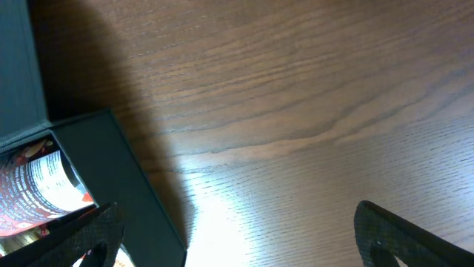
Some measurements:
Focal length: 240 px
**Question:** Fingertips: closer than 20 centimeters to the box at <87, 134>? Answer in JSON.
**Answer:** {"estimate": true}

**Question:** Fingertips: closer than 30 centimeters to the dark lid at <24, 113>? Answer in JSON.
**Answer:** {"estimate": true}

